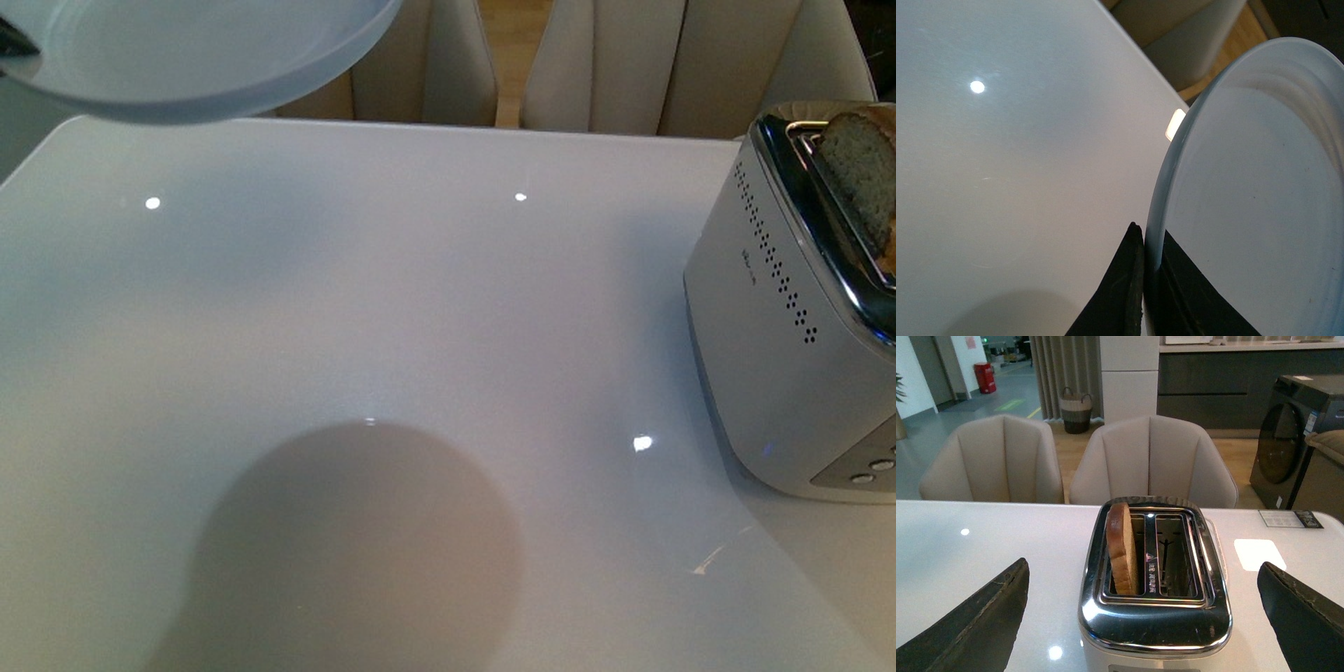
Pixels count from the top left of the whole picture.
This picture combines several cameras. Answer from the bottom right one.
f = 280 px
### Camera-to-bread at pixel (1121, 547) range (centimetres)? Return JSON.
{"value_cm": 28.5}

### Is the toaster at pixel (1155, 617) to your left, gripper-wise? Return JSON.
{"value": false}

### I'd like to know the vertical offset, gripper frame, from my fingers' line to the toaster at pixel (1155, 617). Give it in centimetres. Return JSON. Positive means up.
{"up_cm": -14.3}

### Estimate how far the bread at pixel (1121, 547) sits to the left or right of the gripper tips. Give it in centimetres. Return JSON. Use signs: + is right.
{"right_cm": -0.7}

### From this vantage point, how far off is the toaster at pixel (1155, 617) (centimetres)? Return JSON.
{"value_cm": 25.2}

